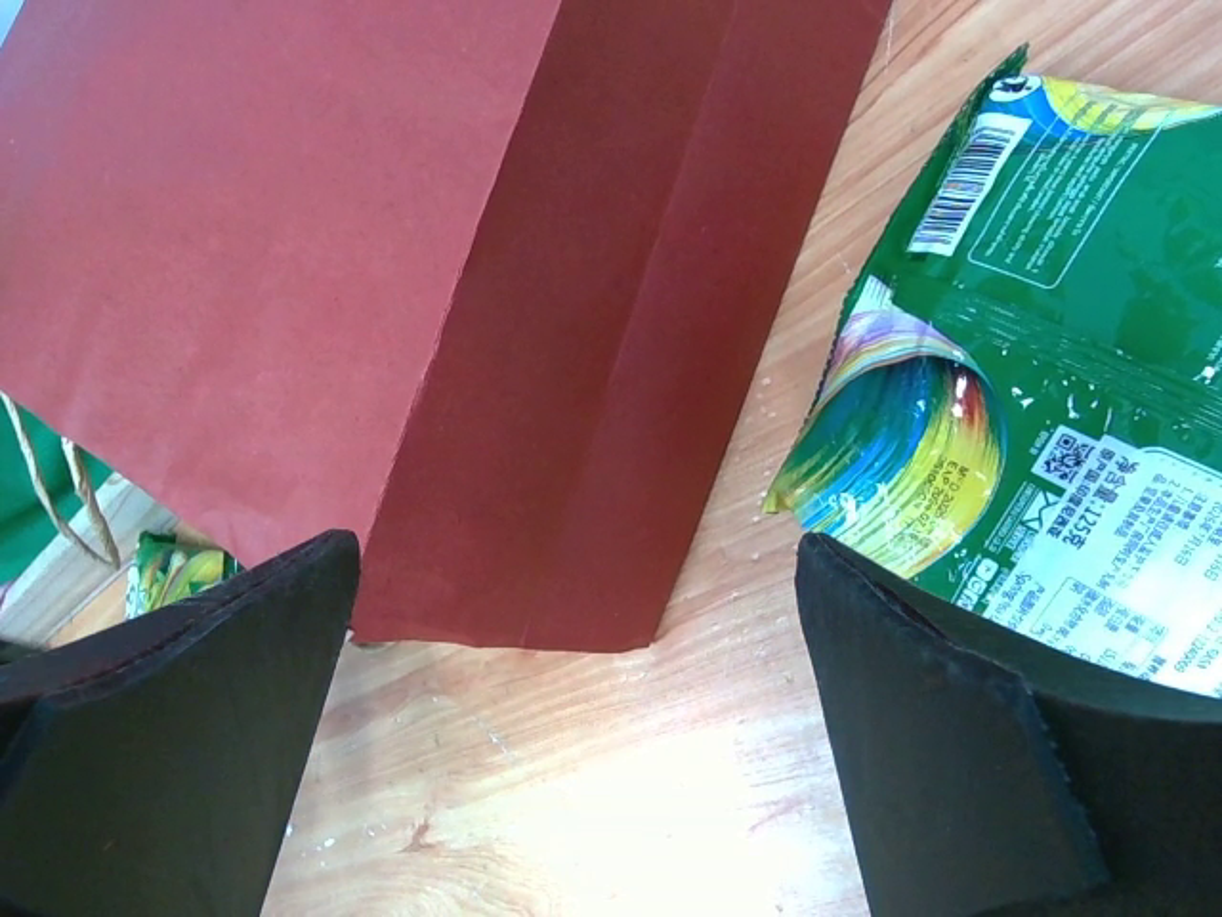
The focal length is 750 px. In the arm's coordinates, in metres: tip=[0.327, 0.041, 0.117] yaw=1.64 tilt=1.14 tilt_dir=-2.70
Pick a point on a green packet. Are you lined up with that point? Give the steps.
Green packet: pixel (1012, 444)
Spot straight below the gripper: (794, 554)
Offset right in the picture ≈ 0.069 m
Offset up in the picture ≈ 0.024 m
Picture right, in the arm's axes = (cos(yaw), sin(yaw)) = (cos(1.64), sin(1.64)) = (-0.069, 0.998)
Picture up, in the arm's axes = (-sin(yaw), cos(yaw)) = (-0.998, -0.069)
Move = offset right × picture right + offset up × picture up = 0.069 × (-0.069, 0.998) + 0.024 × (-0.998, -0.069) = (-0.029, 0.067) m
Goal = tip + move = (0.327, 0.041) + (-0.029, 0.067) = (0.298, 0.108) m
Length of the move = √((-0.029)² + 0.067²) = 0.073 m
Lined up (within 0.02 m)? 0.073 ≥ 0.02, so no
